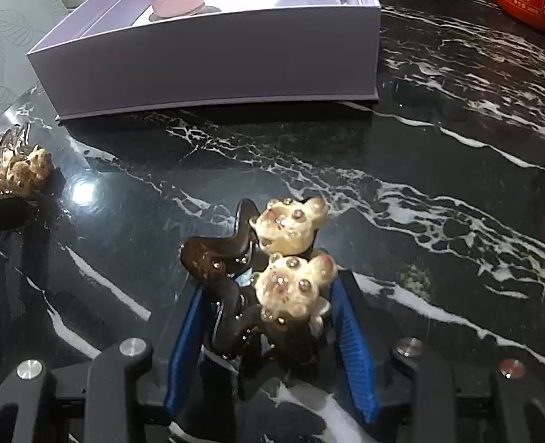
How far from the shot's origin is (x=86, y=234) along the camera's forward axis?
164 mm

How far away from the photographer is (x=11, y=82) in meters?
0.623

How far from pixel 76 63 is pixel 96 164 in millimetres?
68

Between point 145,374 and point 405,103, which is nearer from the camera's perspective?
point 145,374

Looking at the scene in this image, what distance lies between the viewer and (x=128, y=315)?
13.7 cm

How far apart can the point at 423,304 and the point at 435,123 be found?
4.26 inches

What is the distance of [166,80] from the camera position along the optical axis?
19.5 cm

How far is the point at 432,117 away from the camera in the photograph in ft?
0.602

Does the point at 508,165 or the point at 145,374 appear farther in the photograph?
the point at 508,165

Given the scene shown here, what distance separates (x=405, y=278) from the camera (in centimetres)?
13.3

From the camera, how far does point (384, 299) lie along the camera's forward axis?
13.0 cm

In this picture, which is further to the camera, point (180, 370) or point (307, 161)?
point (307, 161)

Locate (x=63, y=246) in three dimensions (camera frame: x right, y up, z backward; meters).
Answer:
(-0.107, -0.015, -0.160)

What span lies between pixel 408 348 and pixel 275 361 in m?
0.060

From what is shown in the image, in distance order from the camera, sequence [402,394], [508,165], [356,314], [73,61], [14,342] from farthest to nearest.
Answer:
[73,61] > [508,165] > [14,342] > [356,314] > [402,394]

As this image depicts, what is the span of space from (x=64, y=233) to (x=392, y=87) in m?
0.210

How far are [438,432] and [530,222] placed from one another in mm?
132

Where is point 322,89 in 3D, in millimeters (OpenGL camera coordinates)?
(29, 76, -194)

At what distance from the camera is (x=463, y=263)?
13.3 cm

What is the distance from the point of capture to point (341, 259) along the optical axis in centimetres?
14.2

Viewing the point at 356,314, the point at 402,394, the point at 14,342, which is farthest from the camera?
the point at 14,342

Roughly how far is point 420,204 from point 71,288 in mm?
166

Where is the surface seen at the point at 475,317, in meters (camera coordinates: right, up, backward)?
(0.079, -0.039, -0.120)
